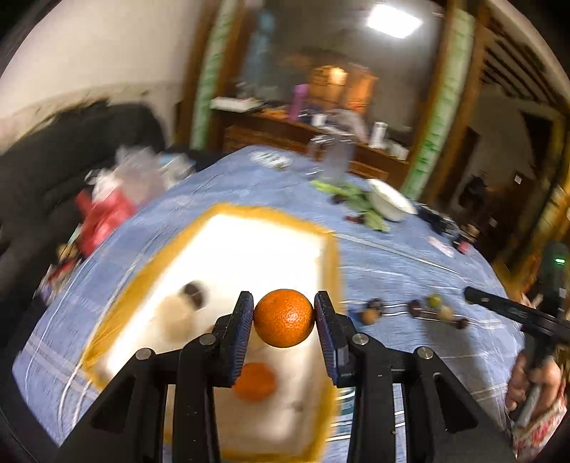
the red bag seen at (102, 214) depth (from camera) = 47.1 centimetres
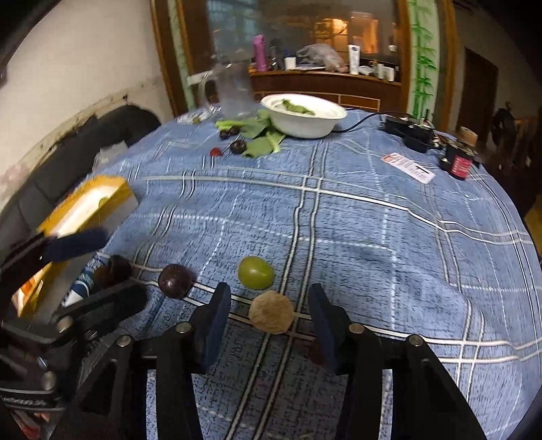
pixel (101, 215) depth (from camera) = 19.2 centimetres
